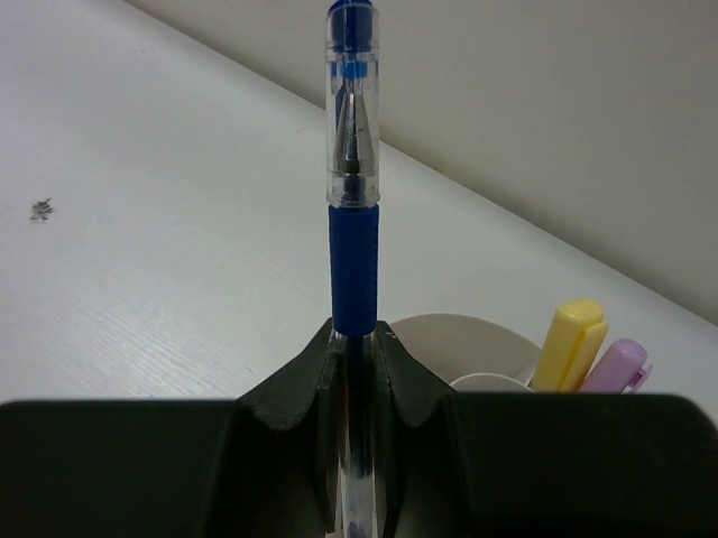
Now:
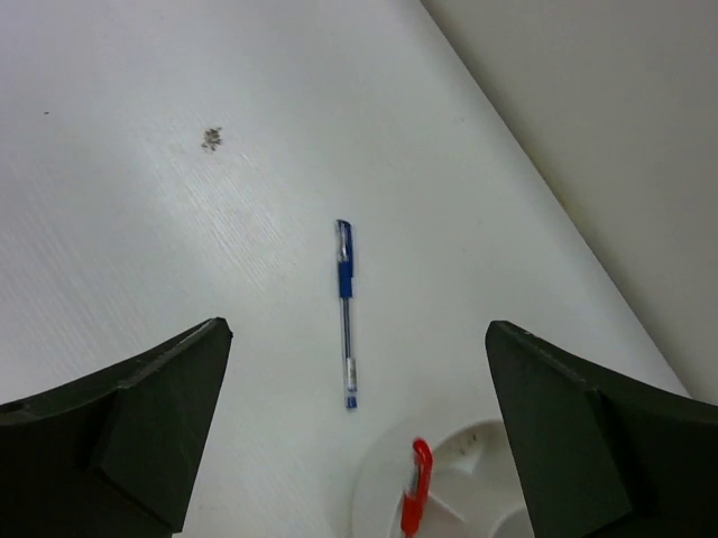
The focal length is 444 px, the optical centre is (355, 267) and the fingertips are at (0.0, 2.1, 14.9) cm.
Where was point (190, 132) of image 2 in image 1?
[16, 211]
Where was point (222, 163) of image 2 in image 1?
[58, 227]
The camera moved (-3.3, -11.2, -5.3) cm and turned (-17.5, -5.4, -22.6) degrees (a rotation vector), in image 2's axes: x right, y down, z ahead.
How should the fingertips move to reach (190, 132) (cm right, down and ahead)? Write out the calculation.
In image 1: (16, 211)
Lens distortion: small
Corrected for the turn = (16, 211) rotated by (17.5, 5.4, 22.6) degrees = (114, -58)
Parallax in y = -58 - 132 = -190 px
Pixels from centre = -58 - 267 = -325 px
Depth = (focal length × move down - pixels from centre × move ahead) / parallax = (444 × (-11.2) - (-325) × (-5.3)) / (-190) = (-4972.8 - 1722.5) / (-190) = -6695.3 / (-190) = 35.2 cm
Right of the camera ≈ -13.2 cm
Down from the camera ≈ -10.8 cm
Offset = (right, down, depth) - fingertips = (-13.2, -10.8, 35.2) - (0.0, 2.1, 14.9) = (-13.2, -12.9, 20.3) cm
Between the fingers? no
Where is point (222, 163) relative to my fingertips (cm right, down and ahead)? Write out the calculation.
In image 1: (58, 227)
Lens distortion: small
Corrected for the turn = (58, 227) rotated by (17.5, 5.4, 22.6) degrees = (151, -23)
Parallax in y = -23 - 163 = -186 px
Pixels from centre = -23 - 267 = -290 px
Depth = (focal length × move down - pixels from centre × move ahead) / parallax = (444 × (-11.2) - (-290) × (-5.3)) / (-186) = (-4972.8 - 1537) / (-186) = -6509.8 / (-186) = 35.0 cm
Right of the camera = (x - centre x) × depth / focal length = (222 - 355) × 35.0 / 444 = -10.5 cm
Down from the camera = (y - centre y) × depth / focal length = (163 - 267) × 35.0 / 444 = -8.2 cm
Offset = (right, down, depth) - fingertips = (-10.5, -8.2, 35.0) - (0.0, 2.1, 14.9) = (-10.5, -10.3, 20.1) cm
Between the fingers? no
